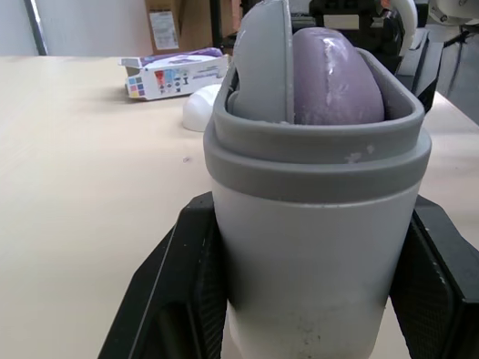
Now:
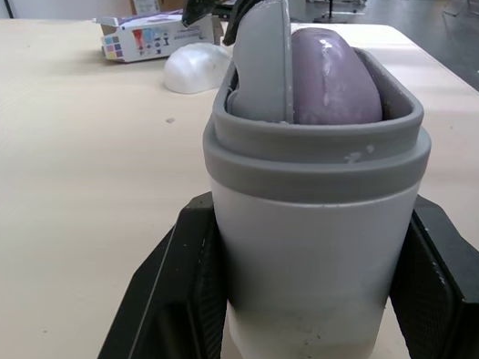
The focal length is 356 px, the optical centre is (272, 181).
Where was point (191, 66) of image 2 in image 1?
[209, 106]
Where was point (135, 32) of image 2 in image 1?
[157, 73]
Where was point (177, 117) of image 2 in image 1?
[193, 156]
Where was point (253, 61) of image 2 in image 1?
moved
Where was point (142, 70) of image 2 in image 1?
[162, 108]
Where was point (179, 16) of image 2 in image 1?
[198, 57]
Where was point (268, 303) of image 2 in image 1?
on the gripper
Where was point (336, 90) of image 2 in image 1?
moved
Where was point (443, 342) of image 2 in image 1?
on the gripper
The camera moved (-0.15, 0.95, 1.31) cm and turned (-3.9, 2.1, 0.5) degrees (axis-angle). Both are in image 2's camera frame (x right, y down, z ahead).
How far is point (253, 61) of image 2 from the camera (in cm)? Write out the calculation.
In image 1: it moved, so can't triangulate
Depth by eye ≈ 6.8 cm
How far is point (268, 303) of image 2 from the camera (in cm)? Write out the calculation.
In image 1: it moves with the camera, so can't triangulate
Depth by eye ≈ 7.3 cm
